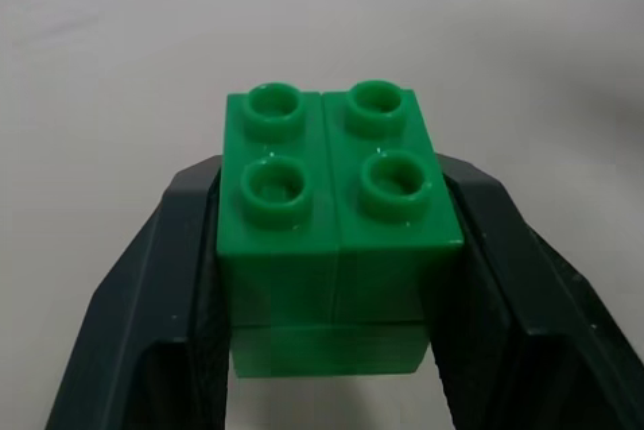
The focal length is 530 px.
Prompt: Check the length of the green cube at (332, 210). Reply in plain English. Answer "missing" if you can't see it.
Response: 2.0 inches or so.

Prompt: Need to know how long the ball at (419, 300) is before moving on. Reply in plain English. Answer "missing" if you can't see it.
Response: missing

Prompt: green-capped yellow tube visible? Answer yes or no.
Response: No

